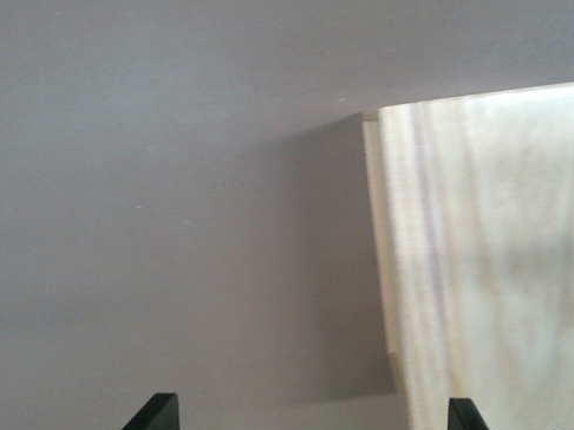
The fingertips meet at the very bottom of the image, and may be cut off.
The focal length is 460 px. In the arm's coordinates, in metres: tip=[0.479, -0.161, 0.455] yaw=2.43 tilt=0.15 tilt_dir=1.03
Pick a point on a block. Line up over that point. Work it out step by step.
Block: pixel (523, 203)
Going straight down, the gripper lands at: (326, 217)
Error right in the image ≈ 0.177 m
Error up in the image ≈ 0.043 m
Image right, in the arm's axes = (cos(yaw), sin(yaw)) = (cos(2.43), sin(2.43)) = (-0.757, 0.653)
Image up, in the arm's axes = (-sin(yaw), cos(yaw)) = (-0.653, -0.757)
Move = error right * image right + error up * image up = 0.177 * (-0.757, 0.653) + 0.043 * (-0.653, -0.757) = (-0.162, 0.083) m
Target = tip + move = (0.479, -0.161) + (-0.162, 0.083) = (0.317, -0.078) m
Length of the move = sqrt((-0.162)^2 + 0.083^2) = 0.182 m
Lined up before moving (within 0.02 m)? 0.182 >= 0.02, so no
